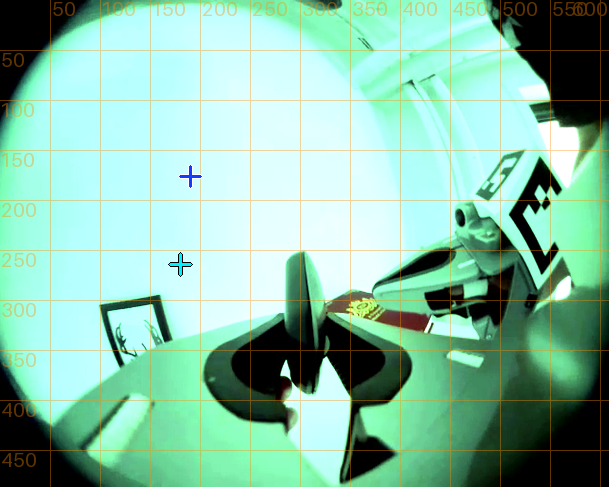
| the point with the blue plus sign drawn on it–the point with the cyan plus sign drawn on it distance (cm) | 19 |
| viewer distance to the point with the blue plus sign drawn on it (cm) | 25 |
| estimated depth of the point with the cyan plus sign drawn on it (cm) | 23 |
